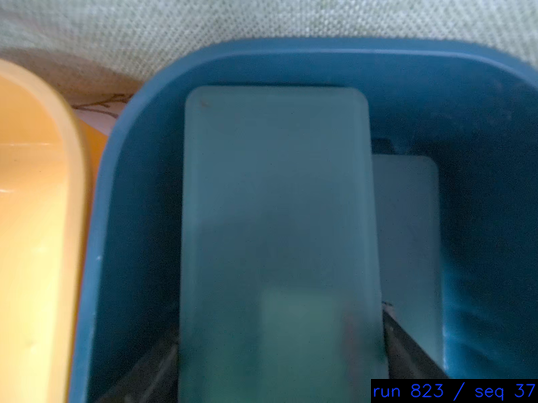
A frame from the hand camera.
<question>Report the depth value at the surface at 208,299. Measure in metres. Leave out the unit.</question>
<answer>0.072</answer>
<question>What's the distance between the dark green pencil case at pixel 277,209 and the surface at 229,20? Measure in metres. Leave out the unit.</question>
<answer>0.063</answer>
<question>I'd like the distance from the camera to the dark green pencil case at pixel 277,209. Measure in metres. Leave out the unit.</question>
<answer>0.075</answer>
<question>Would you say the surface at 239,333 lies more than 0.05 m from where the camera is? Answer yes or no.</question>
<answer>yes</answer>
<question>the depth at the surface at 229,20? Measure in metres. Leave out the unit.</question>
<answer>0.078</answer>
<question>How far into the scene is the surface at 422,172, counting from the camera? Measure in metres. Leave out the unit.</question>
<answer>0.120</answer>
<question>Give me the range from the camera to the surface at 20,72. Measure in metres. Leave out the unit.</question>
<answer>0.087</answer>
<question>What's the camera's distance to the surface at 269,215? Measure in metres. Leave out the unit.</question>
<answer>0.074</answer>
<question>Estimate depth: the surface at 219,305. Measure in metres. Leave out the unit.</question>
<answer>0.071</answer>
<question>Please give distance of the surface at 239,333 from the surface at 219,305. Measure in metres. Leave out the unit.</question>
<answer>0.010</answer>
